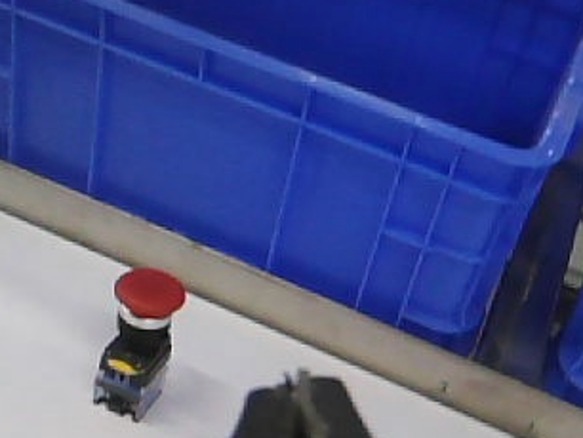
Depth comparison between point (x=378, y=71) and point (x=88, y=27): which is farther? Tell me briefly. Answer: Point (x=378, y=71) lies farther out.
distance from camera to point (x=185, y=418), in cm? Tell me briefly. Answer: Estimated at 53.5 centimetres.
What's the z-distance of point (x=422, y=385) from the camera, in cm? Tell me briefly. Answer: I'd say 61.0 centimetres.
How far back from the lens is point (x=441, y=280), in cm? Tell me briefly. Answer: Roughly 58.0 centimetres.
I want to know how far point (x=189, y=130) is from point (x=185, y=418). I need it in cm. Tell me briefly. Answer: About 17.9 centimetres apart.
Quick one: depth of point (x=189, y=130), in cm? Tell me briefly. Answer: Estimated at 59.3 centimetres.
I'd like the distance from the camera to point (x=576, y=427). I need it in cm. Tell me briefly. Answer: That's 58.2 centimetres.
